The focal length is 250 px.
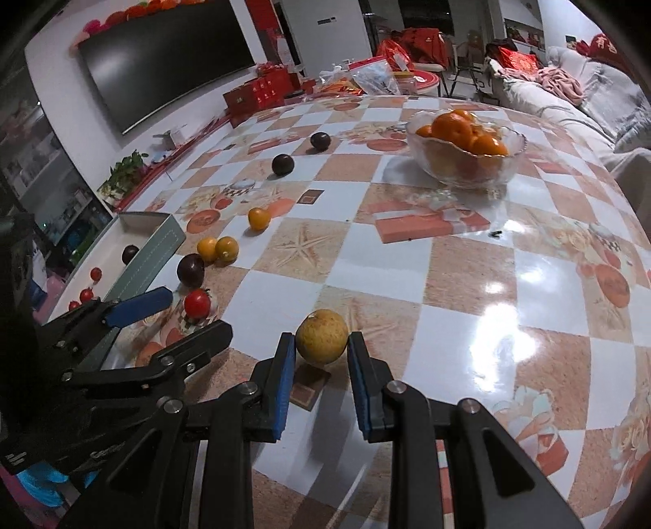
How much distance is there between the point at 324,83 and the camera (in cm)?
86.9

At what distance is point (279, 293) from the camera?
0.575 feet

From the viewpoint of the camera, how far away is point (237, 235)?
0.754ft

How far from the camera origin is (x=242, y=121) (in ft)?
6.371

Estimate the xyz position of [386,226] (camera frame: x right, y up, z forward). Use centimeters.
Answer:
(5.3, 4.1, 18.9)

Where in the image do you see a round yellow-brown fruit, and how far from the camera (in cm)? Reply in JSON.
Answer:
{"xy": [322, 341], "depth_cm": 11.0}

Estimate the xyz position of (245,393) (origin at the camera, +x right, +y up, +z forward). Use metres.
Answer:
(-0.025, -0.039, 0.075)

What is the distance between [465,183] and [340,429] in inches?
8.37

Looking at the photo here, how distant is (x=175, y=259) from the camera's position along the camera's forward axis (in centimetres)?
23.9

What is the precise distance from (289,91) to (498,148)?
2.772 m

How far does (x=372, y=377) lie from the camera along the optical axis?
85 mm

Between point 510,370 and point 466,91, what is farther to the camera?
point 466,91

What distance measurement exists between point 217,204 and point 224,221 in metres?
0.049

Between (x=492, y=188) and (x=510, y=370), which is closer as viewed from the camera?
(x=510, y=370)

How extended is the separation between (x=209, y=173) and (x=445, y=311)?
398 mm

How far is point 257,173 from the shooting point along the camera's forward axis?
308 mm

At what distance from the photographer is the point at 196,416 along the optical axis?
2.58 inches

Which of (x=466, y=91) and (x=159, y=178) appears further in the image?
(x=466, y=91)
